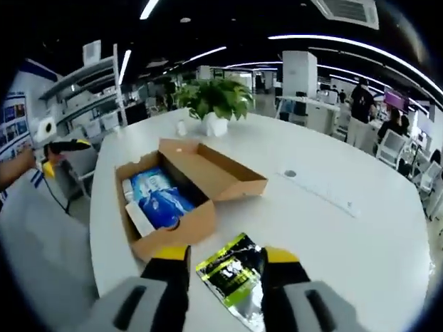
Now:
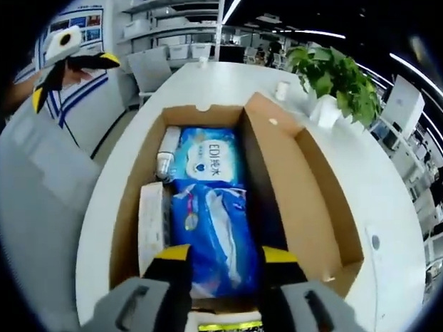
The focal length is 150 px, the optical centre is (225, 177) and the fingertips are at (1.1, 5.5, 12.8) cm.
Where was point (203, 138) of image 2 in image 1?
[144, 178]
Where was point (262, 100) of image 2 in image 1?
[166, 141]
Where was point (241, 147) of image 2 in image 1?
[167, 172]
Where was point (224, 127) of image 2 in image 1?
[153, 167]
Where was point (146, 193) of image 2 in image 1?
[129, 208]
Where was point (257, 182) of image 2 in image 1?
[181, 180]
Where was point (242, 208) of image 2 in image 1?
[178, 192]
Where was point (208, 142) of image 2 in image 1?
[148, 179]
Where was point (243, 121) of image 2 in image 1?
[162, 158]
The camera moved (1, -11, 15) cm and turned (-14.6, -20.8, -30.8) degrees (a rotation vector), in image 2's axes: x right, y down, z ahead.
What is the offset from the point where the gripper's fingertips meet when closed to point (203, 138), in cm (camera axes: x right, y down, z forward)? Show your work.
Match in image 1: (144, 178)
Lens distortion: too large to triangulate
Estimated depth ~ 29.4 cm
Right of the camera ~ -4.4 cm
Down from the camera ~ -7.8 cm
Offset = (right, down, depth) - fingertips = (-4.4, -7.8, 29.4) - (1.1, 5.5, 12.8) = (-5.5, -13.3, 16.6) cm
If I closed now, would that point be between the fingertips? no
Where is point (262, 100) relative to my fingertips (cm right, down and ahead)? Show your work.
Match in image 1: (166, 141)
Lens distortion: too large to triangulate
Estimated depth ~ 27.1 cm
Right of the camera ~ 7.6 cm
Down from the camera ~ -15.7 cm
Offset = (right, down, depth) - fingertips = (7.6, -15.7, 27.1) - (1.1, 5.5, 12.8) = (6.5, -21.2, 14.3) cm
If I closed now, would that point be between the fingertips? no
